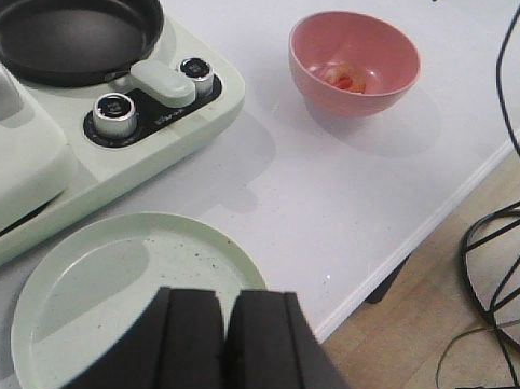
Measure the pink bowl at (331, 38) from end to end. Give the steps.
True size: about 13.7 cm
Edges: (289, 64), (419, 64)
Apparent size = 419 - 289 = 130 px
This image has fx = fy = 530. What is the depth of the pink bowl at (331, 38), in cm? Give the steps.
Depth = focal length * true size / apparent size = 530 * 13.7 / 130 = 55.9 cm
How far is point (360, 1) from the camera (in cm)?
69.6
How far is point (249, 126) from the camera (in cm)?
53.8
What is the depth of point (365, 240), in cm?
47.0
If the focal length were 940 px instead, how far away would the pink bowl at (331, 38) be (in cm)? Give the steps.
Depth = focal length * true size / apparent size = 940 * 13.7 / 130 = 99.1 cm
